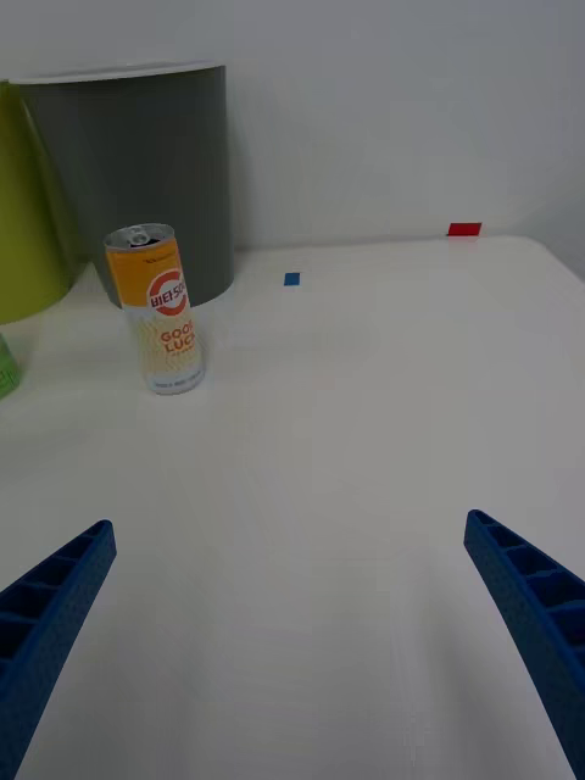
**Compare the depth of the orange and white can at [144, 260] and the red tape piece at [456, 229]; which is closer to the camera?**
the orange and white can

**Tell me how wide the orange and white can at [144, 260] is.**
around 4.7 centimeters

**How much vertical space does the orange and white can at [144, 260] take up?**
around 13.4 centimeters

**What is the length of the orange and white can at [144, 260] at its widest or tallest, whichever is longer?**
around 13.9 centimeters

